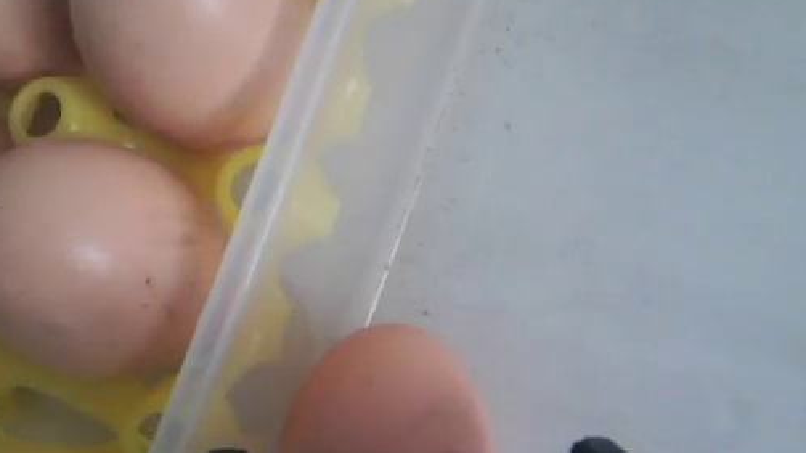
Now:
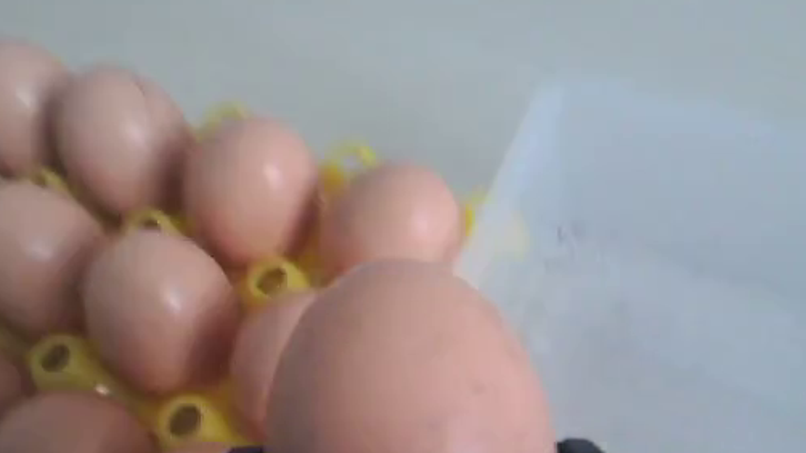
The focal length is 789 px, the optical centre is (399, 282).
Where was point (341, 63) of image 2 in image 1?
out of view
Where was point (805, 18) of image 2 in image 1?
out of view
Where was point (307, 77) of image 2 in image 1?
out of view
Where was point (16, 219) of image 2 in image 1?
out of view
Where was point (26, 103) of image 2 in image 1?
out of view
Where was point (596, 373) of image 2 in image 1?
out of view
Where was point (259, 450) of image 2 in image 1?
on the gripper
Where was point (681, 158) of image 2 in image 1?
out of view
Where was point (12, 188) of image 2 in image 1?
out of view
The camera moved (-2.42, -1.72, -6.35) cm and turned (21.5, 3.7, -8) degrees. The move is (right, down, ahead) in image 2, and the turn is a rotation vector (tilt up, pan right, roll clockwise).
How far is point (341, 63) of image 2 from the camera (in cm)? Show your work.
In image 1: out of view, so can't triangulate
Estimated depth ≈ 33.8 cm
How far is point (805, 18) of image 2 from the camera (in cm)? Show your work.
In image 1: out of view, so can't triangulate
Estimated depth ≈ 31.1 cm
